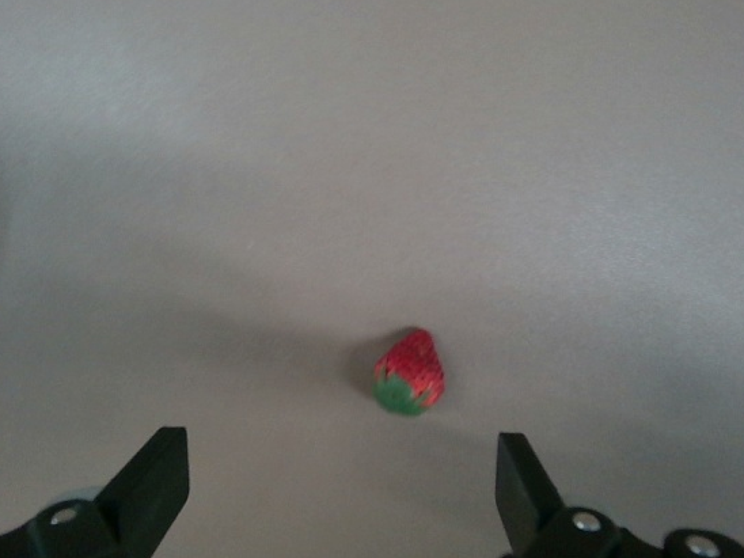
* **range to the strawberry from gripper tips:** 60 millimetres.
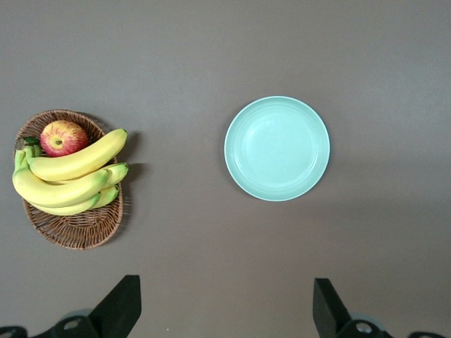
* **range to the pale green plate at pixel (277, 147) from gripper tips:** 441 millimetres.
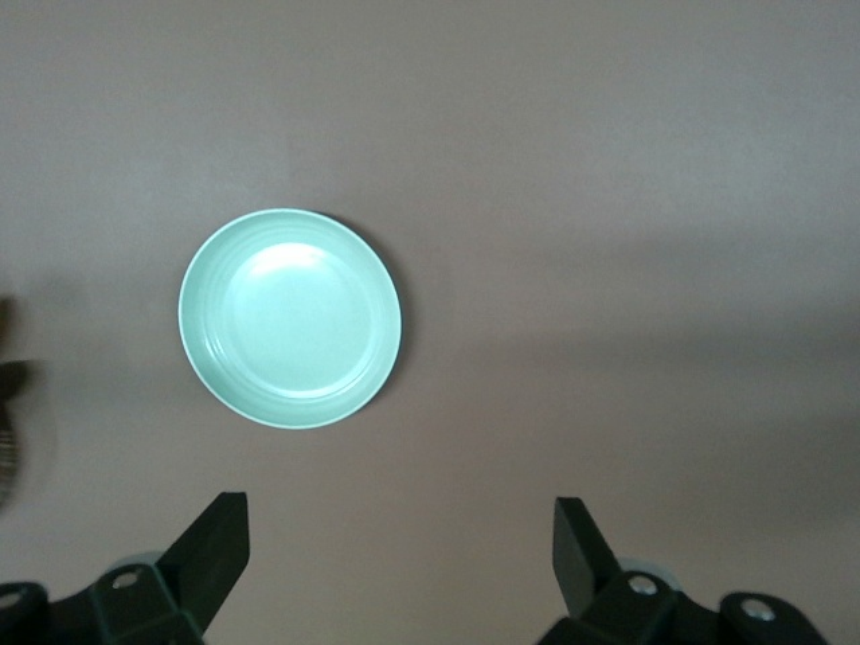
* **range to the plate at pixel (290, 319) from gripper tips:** 349 millimetres.
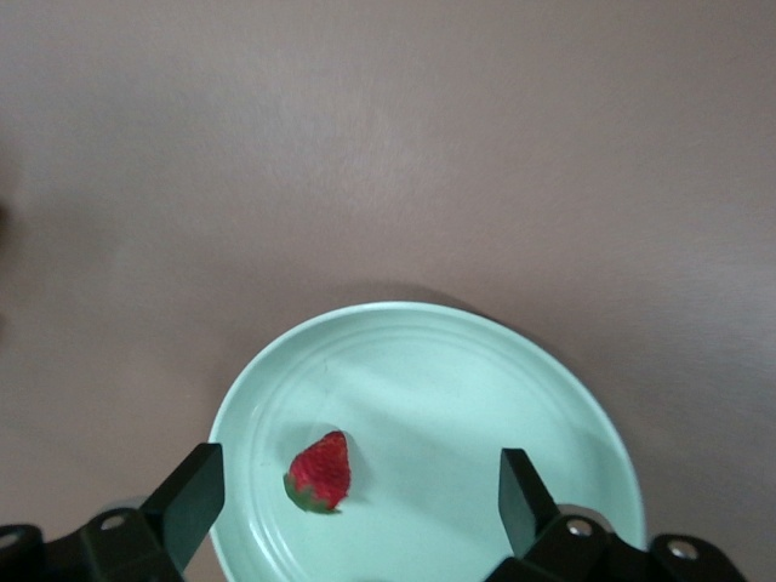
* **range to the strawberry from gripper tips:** 69 millimetres.
